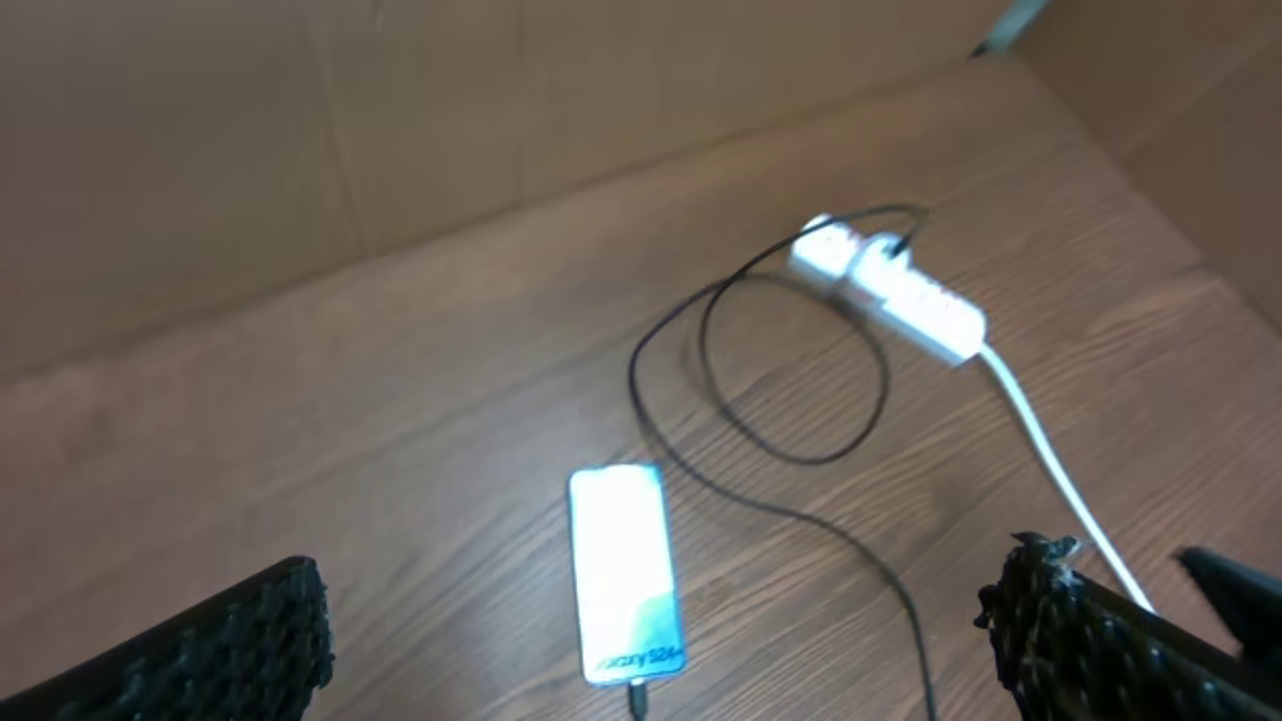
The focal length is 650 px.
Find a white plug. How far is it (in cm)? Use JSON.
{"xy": [848, 263], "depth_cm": 62.7}
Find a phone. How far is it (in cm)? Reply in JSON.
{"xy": [621, 549], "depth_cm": 50.8}
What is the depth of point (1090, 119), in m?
0.853
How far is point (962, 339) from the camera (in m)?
0.635
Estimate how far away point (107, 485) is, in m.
0.463
